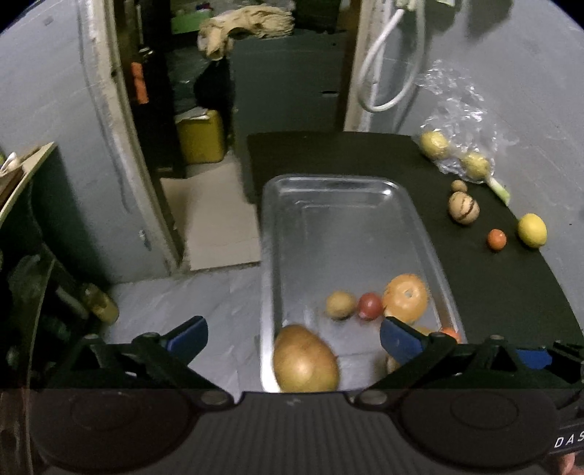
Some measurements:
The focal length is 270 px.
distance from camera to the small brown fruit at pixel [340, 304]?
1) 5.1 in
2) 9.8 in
2) 9.8 in
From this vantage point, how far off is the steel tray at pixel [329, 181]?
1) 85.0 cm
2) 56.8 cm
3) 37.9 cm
3) 37.9 cm
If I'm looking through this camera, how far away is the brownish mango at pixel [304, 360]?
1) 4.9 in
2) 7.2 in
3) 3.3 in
2) 7.2 in
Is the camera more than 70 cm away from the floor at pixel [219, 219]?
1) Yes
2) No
1) Yes
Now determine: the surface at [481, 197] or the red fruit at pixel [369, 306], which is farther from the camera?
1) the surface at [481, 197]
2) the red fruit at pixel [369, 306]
1) the surface at [481, 197]
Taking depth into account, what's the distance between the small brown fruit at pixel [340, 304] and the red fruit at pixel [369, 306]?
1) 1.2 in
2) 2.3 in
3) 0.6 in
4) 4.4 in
1) 1.2 in
